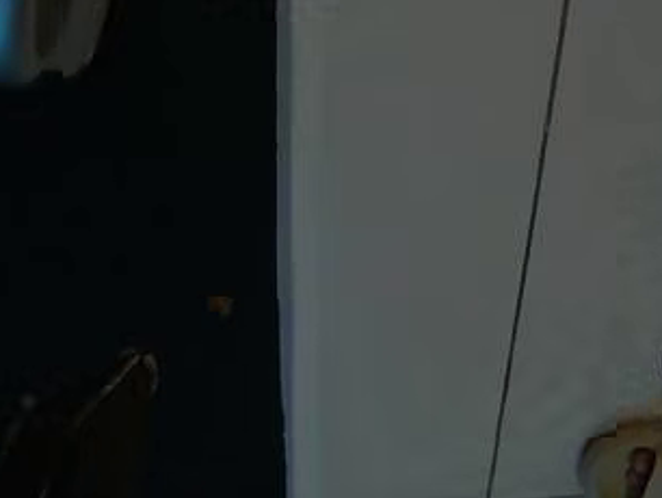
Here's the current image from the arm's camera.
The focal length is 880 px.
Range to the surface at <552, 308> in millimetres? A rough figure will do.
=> 704 mm
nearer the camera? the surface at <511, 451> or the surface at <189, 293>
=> the surface at <189, 293>
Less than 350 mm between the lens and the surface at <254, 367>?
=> no
